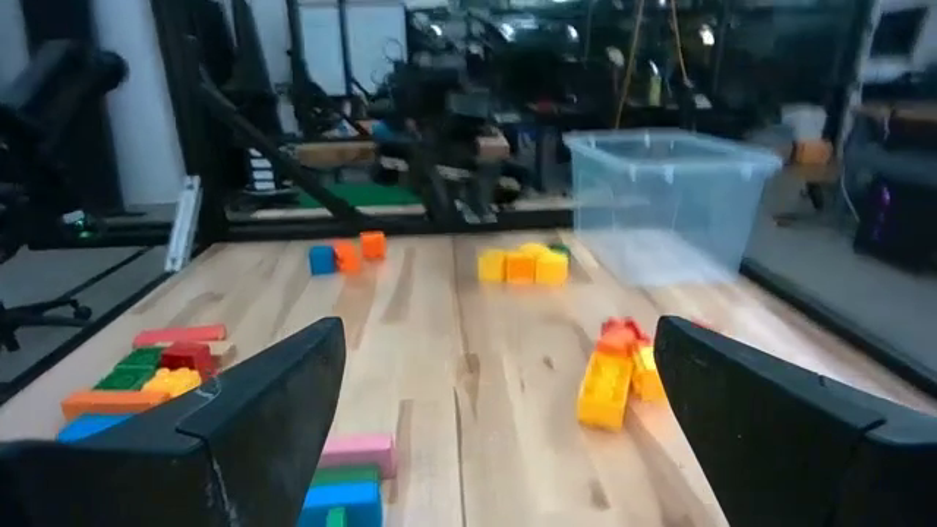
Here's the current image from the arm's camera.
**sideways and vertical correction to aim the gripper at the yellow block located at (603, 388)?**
Right by 3.6 in / down by 6.1 in

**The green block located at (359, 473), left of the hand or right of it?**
Left

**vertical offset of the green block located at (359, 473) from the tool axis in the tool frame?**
Down by 6.5 in

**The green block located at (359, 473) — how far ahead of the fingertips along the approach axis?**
5.0 in

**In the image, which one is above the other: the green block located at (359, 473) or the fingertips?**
The fingertips

